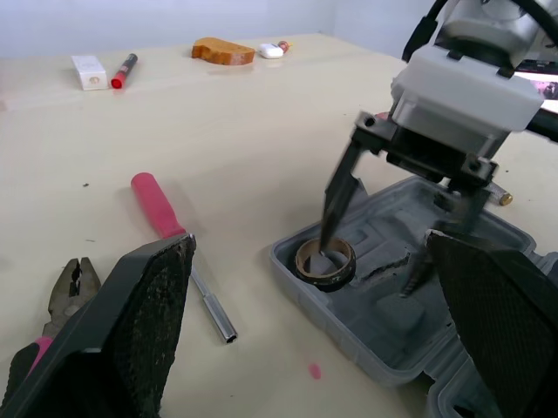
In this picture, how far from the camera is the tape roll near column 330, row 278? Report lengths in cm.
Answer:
22.8 cm.
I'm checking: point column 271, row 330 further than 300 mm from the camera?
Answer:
No.
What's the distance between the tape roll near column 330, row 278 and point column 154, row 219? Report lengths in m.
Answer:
0.135 m.
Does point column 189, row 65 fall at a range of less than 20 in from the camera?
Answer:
No.
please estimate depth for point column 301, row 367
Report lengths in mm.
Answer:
195 mm.
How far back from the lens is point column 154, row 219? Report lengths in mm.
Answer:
256 mm.
